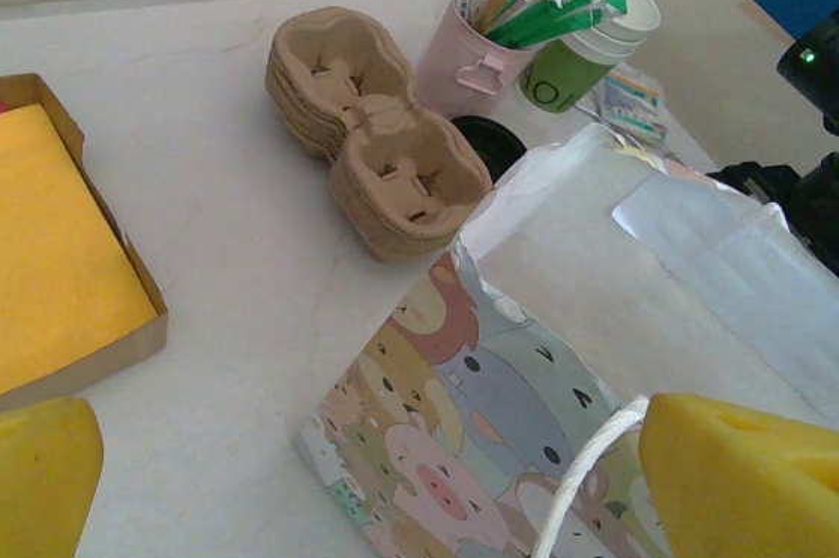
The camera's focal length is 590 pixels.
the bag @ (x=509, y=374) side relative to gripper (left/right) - Right.
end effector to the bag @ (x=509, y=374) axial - 7.5 centimetres.
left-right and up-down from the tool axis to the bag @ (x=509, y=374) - Right: 4.5 centimetres; down: 5.6 centimetres.
